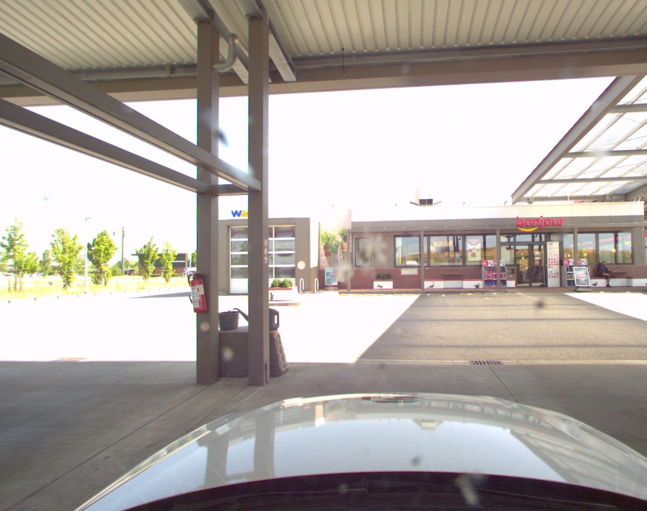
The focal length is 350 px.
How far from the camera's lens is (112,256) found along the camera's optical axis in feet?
118

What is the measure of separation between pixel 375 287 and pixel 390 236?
289 cm

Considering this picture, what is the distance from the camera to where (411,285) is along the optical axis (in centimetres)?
1807

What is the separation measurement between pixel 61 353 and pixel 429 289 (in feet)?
45.5

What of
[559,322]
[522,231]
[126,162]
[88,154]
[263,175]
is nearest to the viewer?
[88,154]

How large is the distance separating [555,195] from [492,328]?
13.3 meters

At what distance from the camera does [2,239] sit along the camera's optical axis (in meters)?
30.0

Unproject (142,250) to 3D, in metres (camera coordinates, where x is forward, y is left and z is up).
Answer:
(45.18, 20.68, 0.57)

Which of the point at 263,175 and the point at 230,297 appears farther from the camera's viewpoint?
the point at 230,297

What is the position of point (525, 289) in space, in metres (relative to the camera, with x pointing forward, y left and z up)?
(15.66, -10.00, -1.65)

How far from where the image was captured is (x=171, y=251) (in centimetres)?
4243

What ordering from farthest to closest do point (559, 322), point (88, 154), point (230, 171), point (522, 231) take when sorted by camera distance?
point (522, 231)
point (559, 322)
point (230, 171)
point (88, 154)

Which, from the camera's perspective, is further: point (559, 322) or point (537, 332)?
point (559, 322)

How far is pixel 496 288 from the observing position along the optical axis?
637 inches

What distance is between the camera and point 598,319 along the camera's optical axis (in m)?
7.78

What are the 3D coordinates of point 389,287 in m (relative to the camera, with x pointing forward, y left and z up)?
(17.88, -3.55, -1.67)

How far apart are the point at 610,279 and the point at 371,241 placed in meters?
12.3

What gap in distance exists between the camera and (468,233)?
1734 cm

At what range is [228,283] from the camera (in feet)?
62.1

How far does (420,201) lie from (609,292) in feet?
36.2

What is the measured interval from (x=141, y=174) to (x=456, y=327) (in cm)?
677

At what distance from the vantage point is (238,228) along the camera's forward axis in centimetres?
2152

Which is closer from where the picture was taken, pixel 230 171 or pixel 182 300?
pixel 230 171
